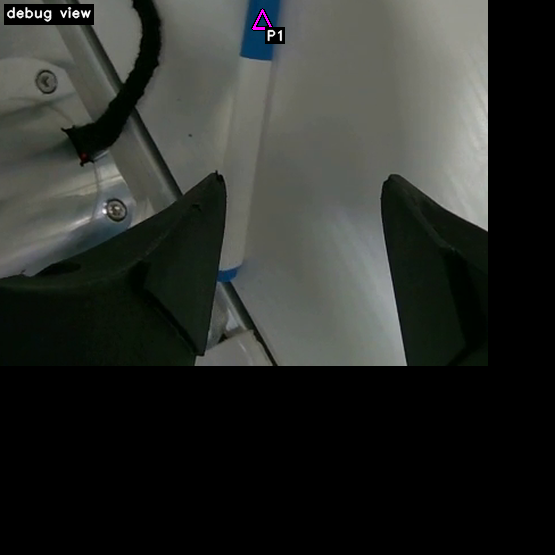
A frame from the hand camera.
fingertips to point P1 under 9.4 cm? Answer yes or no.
Yes

